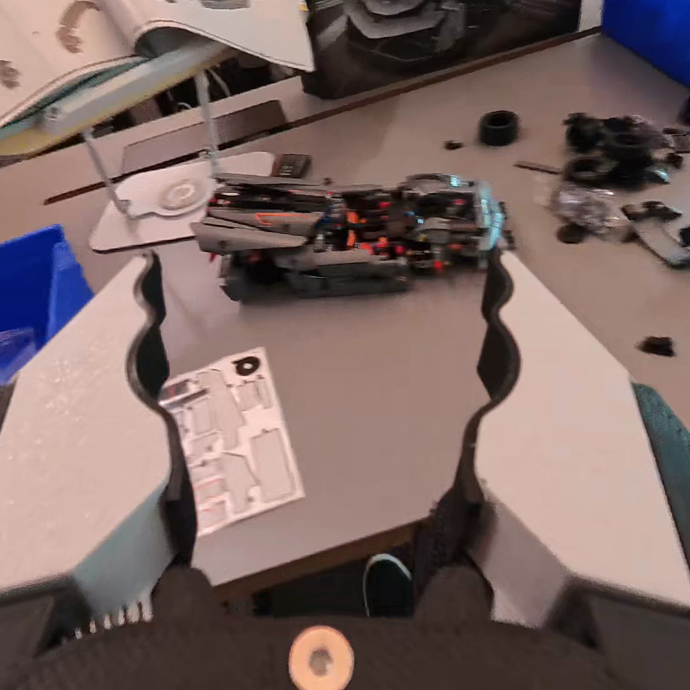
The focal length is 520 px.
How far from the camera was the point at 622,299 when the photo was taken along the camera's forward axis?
0.428 metres

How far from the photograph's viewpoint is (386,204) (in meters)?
0.512

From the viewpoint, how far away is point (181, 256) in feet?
1.883

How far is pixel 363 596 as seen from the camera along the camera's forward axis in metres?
1.073

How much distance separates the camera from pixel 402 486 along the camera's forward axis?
0.363 m

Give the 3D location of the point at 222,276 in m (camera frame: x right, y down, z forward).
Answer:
(-0.120, -0.067, 0.487)

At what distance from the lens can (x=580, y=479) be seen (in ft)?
0.244

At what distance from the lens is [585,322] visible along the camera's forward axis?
1.376ft

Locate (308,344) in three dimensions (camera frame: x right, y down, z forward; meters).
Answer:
(-0.035, -0.002, 0.457)

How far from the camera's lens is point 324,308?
481mm

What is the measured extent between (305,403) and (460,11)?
0.607m

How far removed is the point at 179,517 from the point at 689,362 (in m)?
0.409

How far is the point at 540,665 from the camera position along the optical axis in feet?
0.172

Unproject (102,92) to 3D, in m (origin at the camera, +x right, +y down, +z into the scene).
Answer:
(-0.235, -0.243, 0.467)
